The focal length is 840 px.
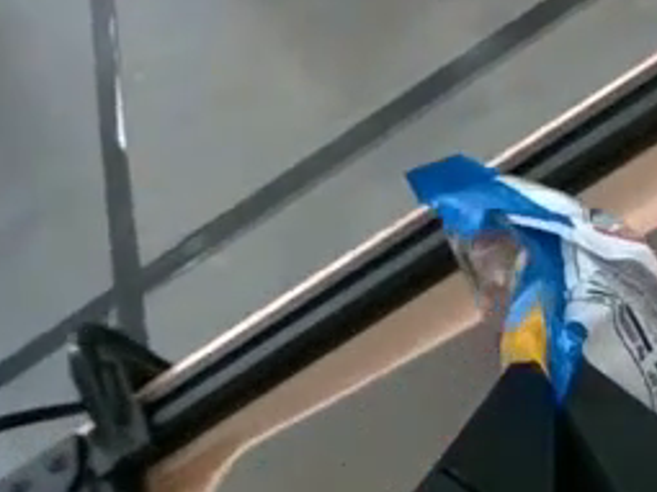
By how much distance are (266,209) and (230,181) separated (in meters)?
0.156

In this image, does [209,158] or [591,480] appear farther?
[209,158]

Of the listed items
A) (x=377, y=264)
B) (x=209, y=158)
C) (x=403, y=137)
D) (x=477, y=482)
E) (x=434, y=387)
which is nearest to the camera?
(x=477, y=482)

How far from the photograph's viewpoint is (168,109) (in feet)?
7.229

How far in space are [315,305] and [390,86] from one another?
4.866ft

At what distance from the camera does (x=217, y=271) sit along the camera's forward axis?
1767mm

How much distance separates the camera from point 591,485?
0.075 m

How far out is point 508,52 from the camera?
5.362ft

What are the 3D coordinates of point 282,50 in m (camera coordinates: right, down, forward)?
(-0.104, -0.473, 2.065)

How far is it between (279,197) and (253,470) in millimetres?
1559

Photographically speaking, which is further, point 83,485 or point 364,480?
point 83,485

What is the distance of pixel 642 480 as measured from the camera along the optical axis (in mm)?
69

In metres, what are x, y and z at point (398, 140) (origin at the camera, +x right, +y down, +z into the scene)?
(0.144, -0.211, 1.677)

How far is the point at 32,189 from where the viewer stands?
2.358 meters

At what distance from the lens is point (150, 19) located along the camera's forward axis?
250.5 cm

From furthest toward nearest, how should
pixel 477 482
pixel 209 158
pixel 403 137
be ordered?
pixel 209 158 → pixel 403 137 → pixel 477 482

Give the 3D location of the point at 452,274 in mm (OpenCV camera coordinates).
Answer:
(50, 11, 330)

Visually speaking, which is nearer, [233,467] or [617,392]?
[617,392]

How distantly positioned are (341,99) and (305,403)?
61.14 inches

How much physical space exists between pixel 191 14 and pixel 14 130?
2.103ft

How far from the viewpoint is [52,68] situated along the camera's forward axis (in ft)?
8.768

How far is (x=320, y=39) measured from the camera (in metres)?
2.004
